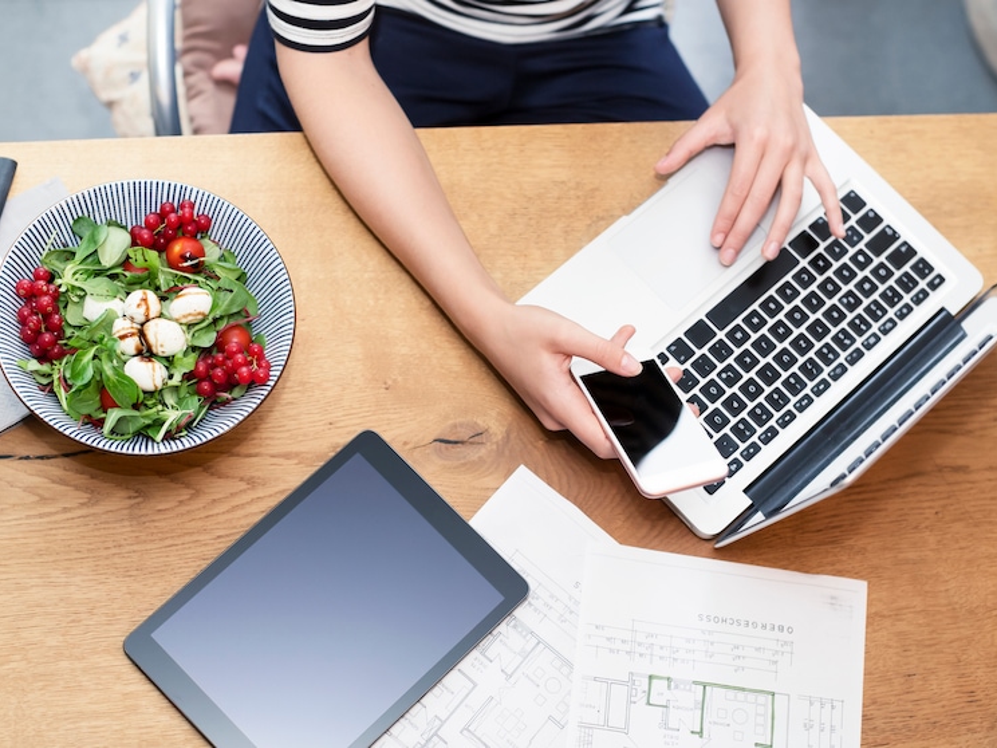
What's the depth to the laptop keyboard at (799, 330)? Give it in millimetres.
1142 millimetres.
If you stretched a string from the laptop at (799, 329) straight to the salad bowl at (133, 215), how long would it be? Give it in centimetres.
53.9 centimetres.
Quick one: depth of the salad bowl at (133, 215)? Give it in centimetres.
108.8 centimetres.
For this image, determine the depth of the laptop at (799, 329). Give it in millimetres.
1143 millimetres.
